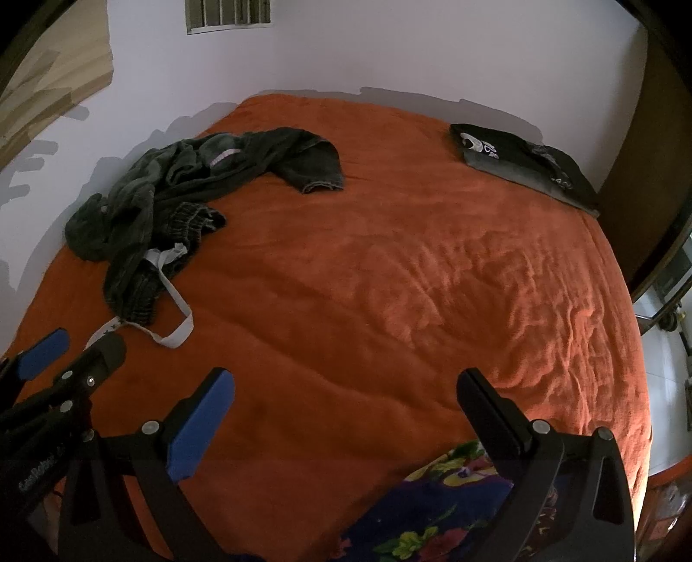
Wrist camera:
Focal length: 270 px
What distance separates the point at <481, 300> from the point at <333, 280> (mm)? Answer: 230 millimetres
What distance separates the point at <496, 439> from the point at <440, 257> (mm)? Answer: 385 millimetres
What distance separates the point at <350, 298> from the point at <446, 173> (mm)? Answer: 456 millimetres
